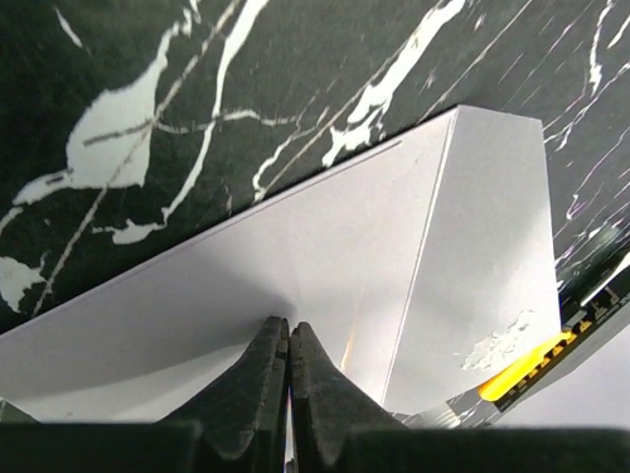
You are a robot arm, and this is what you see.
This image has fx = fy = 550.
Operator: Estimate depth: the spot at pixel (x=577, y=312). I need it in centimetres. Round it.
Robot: 34 centimetres.
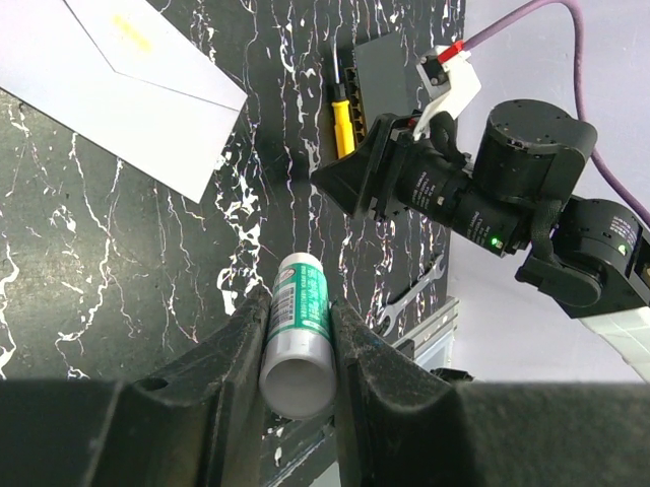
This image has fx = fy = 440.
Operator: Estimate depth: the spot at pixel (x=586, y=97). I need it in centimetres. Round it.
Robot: 69 centimetres.
